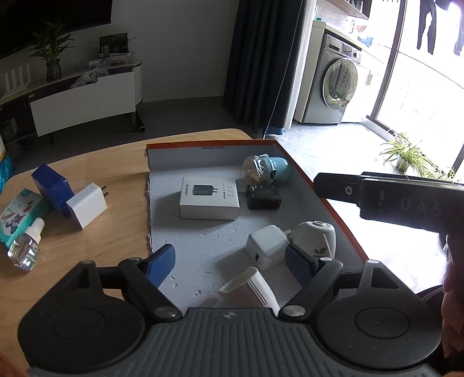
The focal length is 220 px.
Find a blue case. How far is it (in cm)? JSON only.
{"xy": [52, 186], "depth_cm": 21.5}
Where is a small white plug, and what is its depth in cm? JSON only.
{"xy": [267, 246], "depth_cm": 23.0}
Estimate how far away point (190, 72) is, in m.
1.417
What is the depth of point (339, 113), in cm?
178.5
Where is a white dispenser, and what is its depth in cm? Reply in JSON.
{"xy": [316, 241], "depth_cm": 20.8}
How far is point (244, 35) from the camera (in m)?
1.182
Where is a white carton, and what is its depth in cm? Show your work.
Location: (209, 200)
Opposite edges: (180, 197), (239, 199)
Apparent size = sqrt((239 - 180)**2 + (199 - 197)**2) = 59 px
Physical size ~ 7.6 cm
Distance = focal length * physical size / apparent size = 220 * 7.6 / 59 = 28.3 cm
